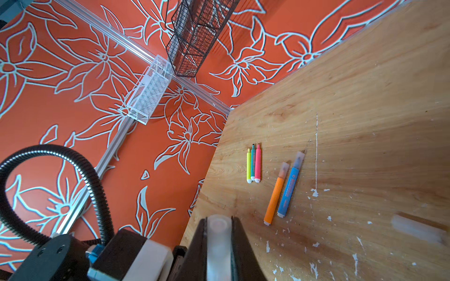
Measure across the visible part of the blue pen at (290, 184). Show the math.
Real size ≈ 13.4 cm
Edges: (280, 217), (301, 152)
Apparent size = √((301 - 280)² + (217 - 152)²) = 68 px
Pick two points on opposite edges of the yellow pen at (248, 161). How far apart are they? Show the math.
Real size ≈ 11.4 cm
Edges: (248, 148), (249, 183)
Apparent size = √((249 - 248)² + (183 - 148)²) = 35 px
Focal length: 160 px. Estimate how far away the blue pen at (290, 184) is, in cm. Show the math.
Depth = focal length · real size / apparent size = 160 · 13.4 / 68 = 31.5 cm
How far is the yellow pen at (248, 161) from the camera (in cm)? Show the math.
Depth = focal length · real size / apparent size = 160 · 11.4 / 35 = 52.1 cm
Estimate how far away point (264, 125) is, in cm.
53.7
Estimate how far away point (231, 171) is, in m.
0.585
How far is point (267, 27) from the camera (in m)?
0.474
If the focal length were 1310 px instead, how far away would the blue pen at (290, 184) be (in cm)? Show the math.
Depth = focal length · real size / apparent size = 1310 · 13.4 / 68 = 258.1 cm
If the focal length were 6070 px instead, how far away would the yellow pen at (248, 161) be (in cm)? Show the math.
Depth = focal length · real size / apparent size = 6070 · 11.4 / 35 = 1977.1 cm
